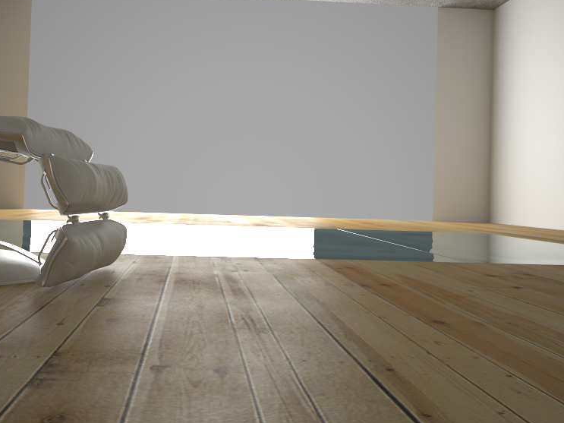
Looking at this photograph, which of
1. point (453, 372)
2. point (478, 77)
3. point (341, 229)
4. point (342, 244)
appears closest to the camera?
point (453, 372)

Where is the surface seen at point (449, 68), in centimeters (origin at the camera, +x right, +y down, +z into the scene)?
(192, -164, 774)

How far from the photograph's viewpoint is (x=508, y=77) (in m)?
7.38

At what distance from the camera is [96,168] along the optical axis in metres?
1.67

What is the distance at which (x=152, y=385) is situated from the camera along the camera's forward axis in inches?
31.2

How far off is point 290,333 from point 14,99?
22.5 feet

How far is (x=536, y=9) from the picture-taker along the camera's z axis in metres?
6.80

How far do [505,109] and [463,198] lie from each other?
110 centimetres

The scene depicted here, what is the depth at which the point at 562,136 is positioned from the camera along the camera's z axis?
20.7ft

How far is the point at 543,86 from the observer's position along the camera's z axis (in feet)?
21.8

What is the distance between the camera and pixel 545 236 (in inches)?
193

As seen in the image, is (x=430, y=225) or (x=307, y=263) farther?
(x=430, y=225)

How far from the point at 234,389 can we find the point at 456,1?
741cm

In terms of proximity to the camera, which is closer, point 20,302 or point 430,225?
point 20,302

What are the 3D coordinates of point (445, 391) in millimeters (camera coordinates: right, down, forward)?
(194, 214, 824)

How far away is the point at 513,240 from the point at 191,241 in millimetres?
2146

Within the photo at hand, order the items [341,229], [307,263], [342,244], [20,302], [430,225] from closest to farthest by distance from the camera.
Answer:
[20,302], [307,263], [342,244], [341,229], [430,225]

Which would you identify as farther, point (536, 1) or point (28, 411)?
point (536, 1)

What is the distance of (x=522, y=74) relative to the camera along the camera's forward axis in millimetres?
7069

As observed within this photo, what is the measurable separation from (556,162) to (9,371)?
20.7ft

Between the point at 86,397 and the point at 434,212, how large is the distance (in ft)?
23.9

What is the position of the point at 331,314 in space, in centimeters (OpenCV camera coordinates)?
(10, 20, 133)

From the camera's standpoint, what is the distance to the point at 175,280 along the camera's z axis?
1740 mm
